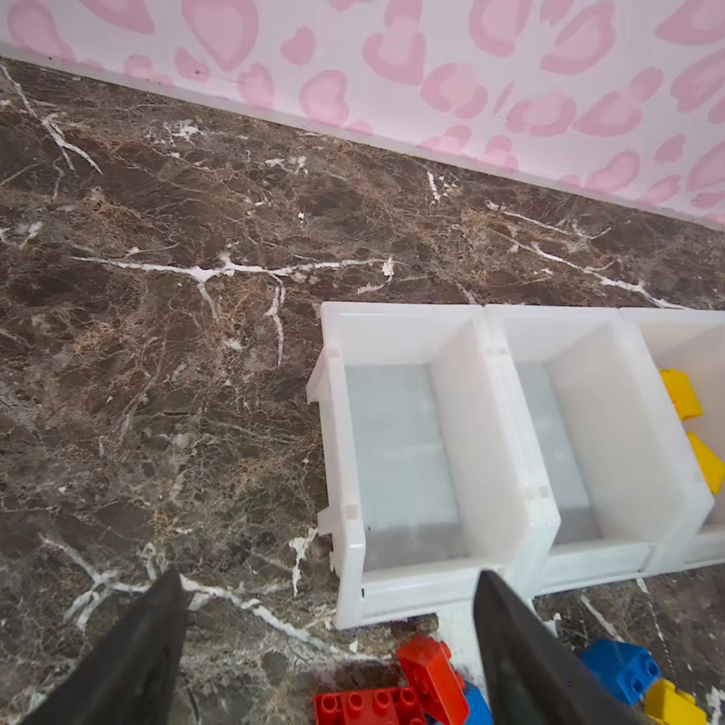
Which way, and how far, should the hand shift sideways to be centered on the yellow brick at (x=694, y=410)?
A: left by 320 mm
B: right by 320 mm
B: right by 320 mm
Which way, and how far, should the hand shift sideways to be centered on the blue lego at (x=621, y=665)?
A: left by 187 mm
B: right by 187 mm
B: right by 187 mm
Looking down the gripper's axis, how far ahead of the tips is the yellow brick at (x=694, y=410)?
A: 235 mm
B: 135 mm
A: 235 mm
Which one, up or down in the camera frame, makes the tool point straight at the blue lego at (x=621, y=665)?
A: up
B: down
B: down
How far is it, along the gripper's heading, from the fingertips to the blue lego at (x=621, y=665)?
A: 48 mm
B: 14 mm
C: 86 mm
D: 26 mm
C: 86 mm
